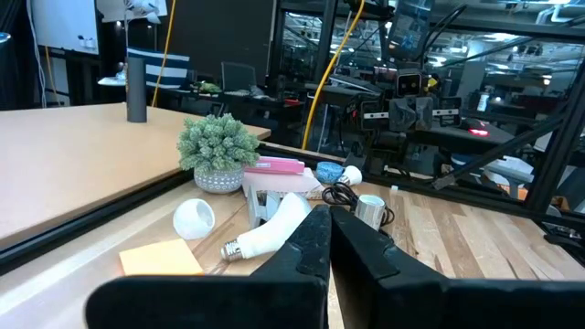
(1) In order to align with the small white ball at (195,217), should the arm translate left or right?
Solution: left
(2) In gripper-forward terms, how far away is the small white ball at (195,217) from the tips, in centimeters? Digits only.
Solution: 26.3
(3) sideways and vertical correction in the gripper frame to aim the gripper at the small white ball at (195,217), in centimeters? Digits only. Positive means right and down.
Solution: [-14.9, 14.9]
